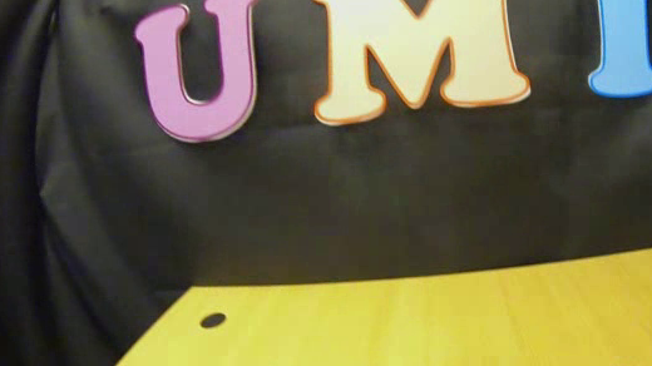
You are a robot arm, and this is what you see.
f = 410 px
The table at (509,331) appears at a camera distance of 19 inches.
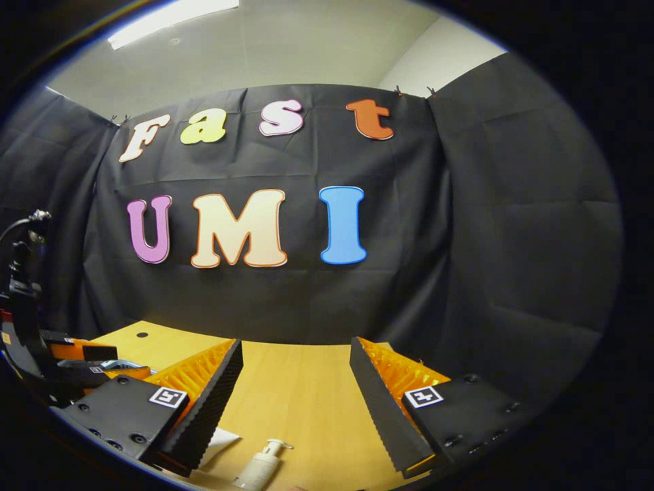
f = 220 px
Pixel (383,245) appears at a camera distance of 34 inches.
